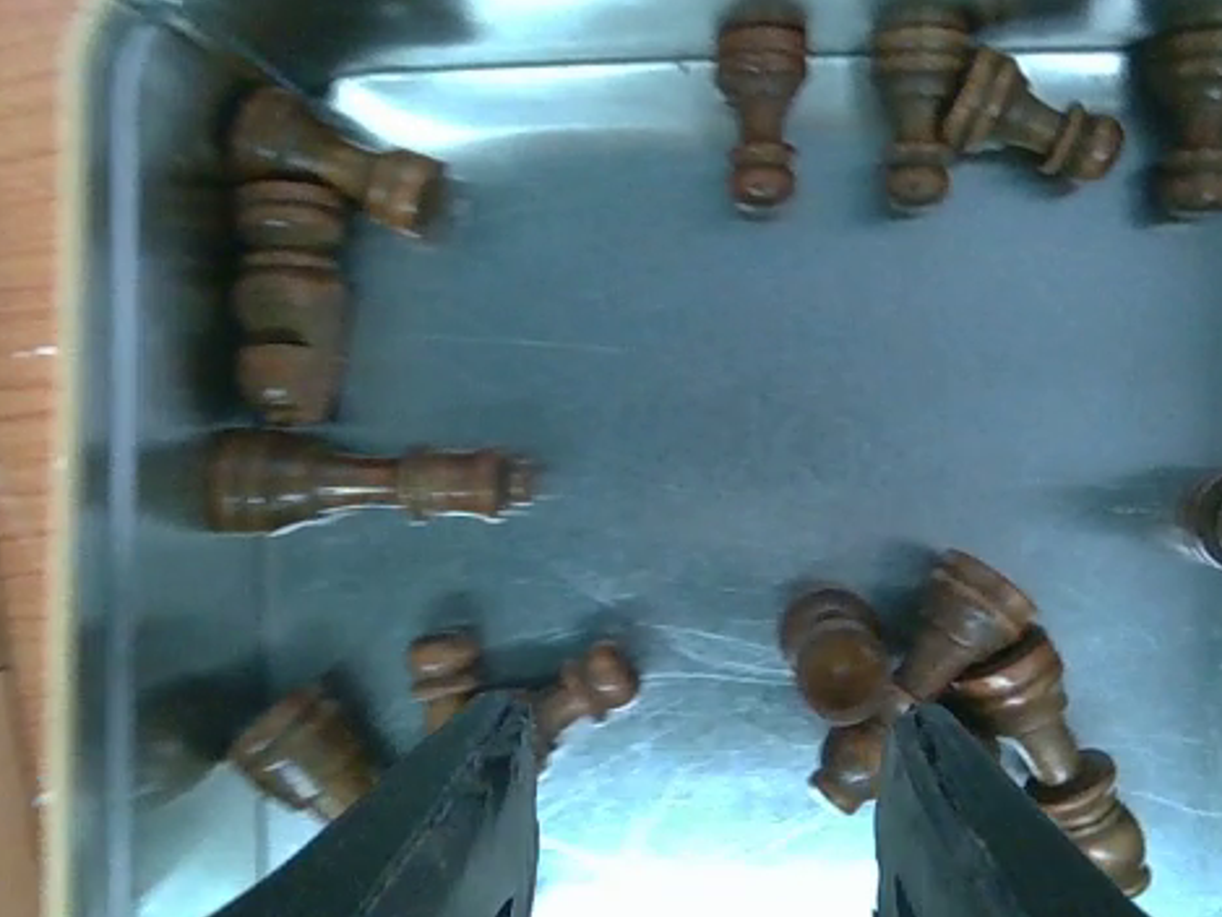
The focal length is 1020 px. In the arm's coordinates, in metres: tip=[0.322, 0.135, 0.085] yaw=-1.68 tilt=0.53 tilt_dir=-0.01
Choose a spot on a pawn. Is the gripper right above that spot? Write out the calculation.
Pawn: pixel (996, 108)
Spot straight below the gripper: (745, 614)
Error right in the image ≈ 0.040 m
Error up in the image ≈ 0.080 m
Image right, in the arm's axes = (cos(yaw), sin(yaw)) = (cos(-1.68), sin(-1.68)) = (-0.109, -0.994)
Image up, in the arm's axes = (-sin(yaw), cos(yaw)) = (0.994, -0.109)
Move = error right × image right + error up × image up = 0.040 × (-0.109, -0.994) + 0.080 × (0.994, -0.109) = (0.075, -0.048) m
New position = tip + move = (0.322, 0.135) + (0.075, -0.048) = (0.397, 0.087) m
Length of the move = √(0.075² + (-0.048)²) = 0.089 m
Lined up (within 0.02 m)? 0.089 ≥ 0.02, so no
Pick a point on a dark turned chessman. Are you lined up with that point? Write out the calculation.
Dark turned chessman: pixel (272, 480)
Spot straight below the gripper: (745, 614)
Error right in the image ≈ -0.073 m
Error up in the image ≈ 0.023 m
Image right, in the arm's axes = (cos(yaw), sin(yaw)) = (cos(-1.68), sin(-1.68)) = (-0.109, -0.994)
Image up, in the arm's axes = (-sin(yaw), cos(yaw)) = (0.994, -0.109)
Move = error right × image right + error up × image up = -0.073 × (-0.109, -0.994) + 0.023 × (0.994, -0.109) = (0.031, 0.070) m
New position = tip + move = (0.322, 0.135) + (0.031, 0.070) = (0.353, 0.205) m
Length of the move = √(0.031² + 0.070²) = 0.077 m
Lined up (within 0.02 m)? 0.077 ≥ 0.02, so no
